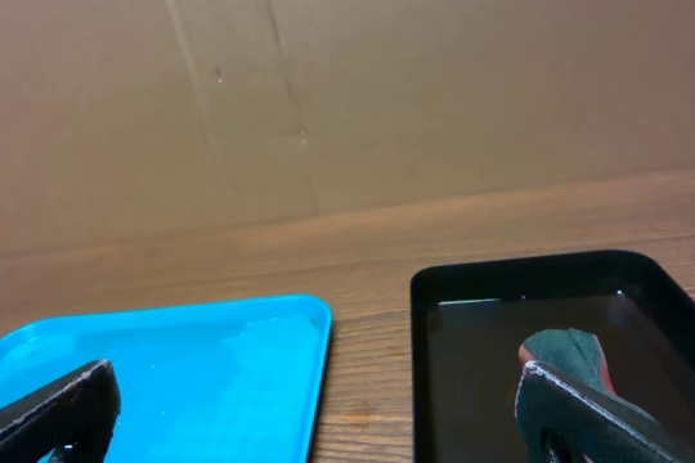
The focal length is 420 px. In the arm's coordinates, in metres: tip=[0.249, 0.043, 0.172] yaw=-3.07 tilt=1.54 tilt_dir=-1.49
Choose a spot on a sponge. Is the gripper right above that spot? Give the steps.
Sponge: at (566, 350)
Spot straight below the gripper: below the picture
Offset right in the picture ≈ 0.133 m
Offset up in the picture ≈ 0.141 m
Picture right, in the arm's axes = (cos(yaw), sin(yaw)) = (cos(-3.07), sin(-3.07)) = (-0.997, -0.072)
Picture up, in the arm's axes = (-sin(yaw), cos(yaw)) = (0.072, -0.997)
Move = offset right · picture right + offset up · picture up = 0.133 · (-0.997, -0.072) + 0.141 · (0.072, -0.997) = (-0.122, -0.150) m
New position = tip + move = (0.249, 0.043) + (-0.122, -0.150) = (0.127, -0.107) m
Distance to move = √((-0.122)² + (-0.150)²) = 0.193 m
Lined up (within 0.02 m)? 0.193 ≥ 0.02, so no
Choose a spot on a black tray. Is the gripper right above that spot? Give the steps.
Black tray: at (474, 373)
Spot straight below the gripper: below the picture
Offset right in the picture ≈ 0.078 m
Offset up in the picture ≈ 0.162 m
Picture right, in the arm's axes = (cos(yaw), sin(yaw)) = (cos(-3.07), sin(-3.07)) = (-0.997, -0.072)
Picture up, in the arm's axes = (-sin(yaw), cos(yaw)) = (0.072, -0.997)
Move = offset right · picture right + offset up · picture up = 0.078 · (-0.997, -0.072) + 0.162 · (0.072, -0.997) = (-0.066, -0.167) m
New position = tip + move = (0.249, 0.043) + (-0.066, -0.167) = (0.183, -0.124) m
Distance to move = √((-0.066)² + (-0.167)²) = 0.180 m
Lined up (within 0.02 m)? 0.180 ≥ 0.02, so no
